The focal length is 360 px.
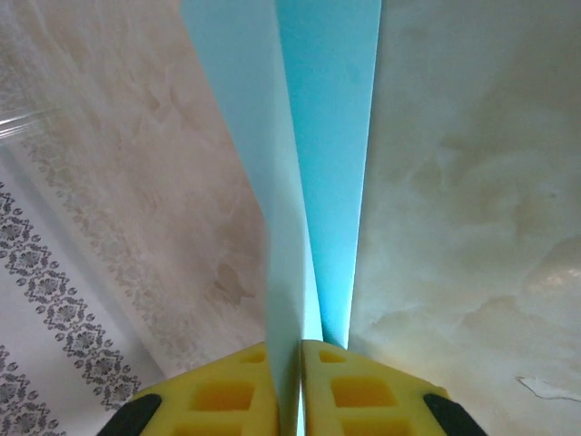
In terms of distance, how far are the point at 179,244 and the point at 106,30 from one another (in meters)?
0.132

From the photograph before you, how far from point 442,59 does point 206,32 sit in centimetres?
8.2

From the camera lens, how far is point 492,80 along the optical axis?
0.231 feet

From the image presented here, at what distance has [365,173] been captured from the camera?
104mm

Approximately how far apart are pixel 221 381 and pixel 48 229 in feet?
2.462

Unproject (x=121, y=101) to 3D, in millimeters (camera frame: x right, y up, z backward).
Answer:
(-94, 67, -197)

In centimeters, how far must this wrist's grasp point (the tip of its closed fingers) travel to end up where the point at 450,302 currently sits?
5.0

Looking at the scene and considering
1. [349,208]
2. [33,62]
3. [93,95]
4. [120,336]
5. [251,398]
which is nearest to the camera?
[251,398]

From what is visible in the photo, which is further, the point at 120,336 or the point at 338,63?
the point at 120,336

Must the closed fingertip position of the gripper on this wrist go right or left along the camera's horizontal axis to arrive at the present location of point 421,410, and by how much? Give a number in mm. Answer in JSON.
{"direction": "right", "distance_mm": 21}

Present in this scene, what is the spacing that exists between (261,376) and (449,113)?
0.226 feet

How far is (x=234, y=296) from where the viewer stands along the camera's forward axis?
0.222 meters

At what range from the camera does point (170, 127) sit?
0.566ft

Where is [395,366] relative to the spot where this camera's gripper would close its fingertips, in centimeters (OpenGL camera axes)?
(4.1, -2.2, -4.7)

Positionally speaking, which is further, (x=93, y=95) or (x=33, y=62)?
(x=33, y=62)

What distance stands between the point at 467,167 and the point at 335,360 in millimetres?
53

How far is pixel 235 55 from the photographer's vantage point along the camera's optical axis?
11.7 centimetres

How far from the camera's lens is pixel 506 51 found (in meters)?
0.067

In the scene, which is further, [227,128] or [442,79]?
[227,128]

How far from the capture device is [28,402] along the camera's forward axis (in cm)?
58.7

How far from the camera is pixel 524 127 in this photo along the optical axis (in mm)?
70

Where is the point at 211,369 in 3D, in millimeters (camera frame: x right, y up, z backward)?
(-16, -30, -73)

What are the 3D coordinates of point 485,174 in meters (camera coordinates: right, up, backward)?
(0.044, 0.011, -0.080)

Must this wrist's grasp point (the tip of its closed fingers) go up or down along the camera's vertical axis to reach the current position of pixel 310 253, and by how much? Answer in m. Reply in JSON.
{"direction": "up", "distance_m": 0.024}

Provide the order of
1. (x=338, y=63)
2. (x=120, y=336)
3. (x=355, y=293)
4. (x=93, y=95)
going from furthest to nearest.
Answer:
(x=120, y=336) > (x=93, y=95) > (x=355, y=293) > (x=338, y=63)

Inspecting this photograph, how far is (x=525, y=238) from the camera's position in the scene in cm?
8.1

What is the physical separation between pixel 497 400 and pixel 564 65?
0.098 meters
